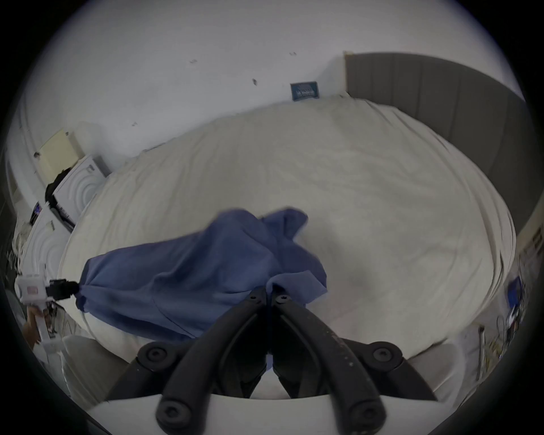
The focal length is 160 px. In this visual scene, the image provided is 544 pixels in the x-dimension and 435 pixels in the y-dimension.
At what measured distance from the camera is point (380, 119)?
38.9cm

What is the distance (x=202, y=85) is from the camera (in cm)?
73.9

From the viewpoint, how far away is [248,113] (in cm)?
77.0

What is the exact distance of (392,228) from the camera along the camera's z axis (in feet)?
0.622

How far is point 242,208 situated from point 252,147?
21.9 centimetres

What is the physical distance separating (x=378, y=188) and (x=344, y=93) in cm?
92.3

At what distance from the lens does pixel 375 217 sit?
20.9 centimetres

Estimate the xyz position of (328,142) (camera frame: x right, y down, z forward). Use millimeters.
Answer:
(136, -185, 350)

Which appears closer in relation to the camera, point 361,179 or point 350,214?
point 350,214

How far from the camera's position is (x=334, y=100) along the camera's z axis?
679 mm

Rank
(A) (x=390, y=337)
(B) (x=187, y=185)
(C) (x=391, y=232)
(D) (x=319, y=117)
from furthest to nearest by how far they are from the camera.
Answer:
(D) (x=319, y=117)
(B) (x=187, y=185)
(C) (x=391, y=232)
(A) (x=390, y=337)

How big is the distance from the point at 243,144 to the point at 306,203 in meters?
0.296

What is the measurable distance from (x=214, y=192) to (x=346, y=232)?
25.7 cm

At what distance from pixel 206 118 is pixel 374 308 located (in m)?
1.249

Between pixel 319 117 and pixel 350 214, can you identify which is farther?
pixel 319 117

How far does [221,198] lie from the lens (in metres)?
0.297

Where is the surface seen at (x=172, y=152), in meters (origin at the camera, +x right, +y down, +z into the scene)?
(-0.447, -0.294, 0.592)

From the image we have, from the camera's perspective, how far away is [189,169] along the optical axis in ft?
1.342

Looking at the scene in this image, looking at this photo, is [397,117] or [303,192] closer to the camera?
[303,192]

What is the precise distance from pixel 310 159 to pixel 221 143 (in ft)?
1.068

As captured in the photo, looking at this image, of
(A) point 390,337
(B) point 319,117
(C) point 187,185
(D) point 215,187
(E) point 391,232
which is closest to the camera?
(A) point 390,337

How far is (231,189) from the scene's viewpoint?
12.11 inches

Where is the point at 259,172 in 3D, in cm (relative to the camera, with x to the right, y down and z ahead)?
(-2.7, -9.4, 32.3)
